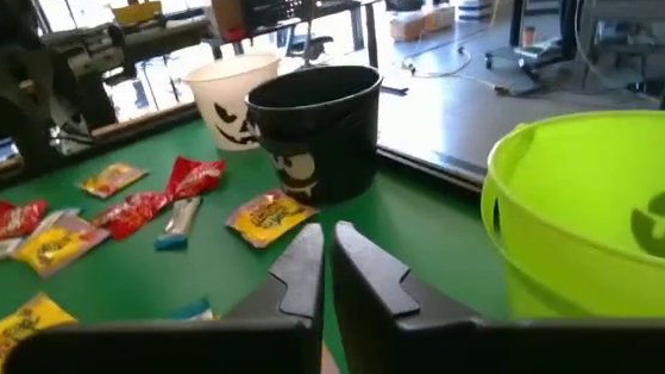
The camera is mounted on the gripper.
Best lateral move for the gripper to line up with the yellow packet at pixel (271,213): left.
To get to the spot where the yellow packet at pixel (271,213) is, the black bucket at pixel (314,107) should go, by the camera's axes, 4.2 cm left, 10.1 cm down and 5.4 cm forward.
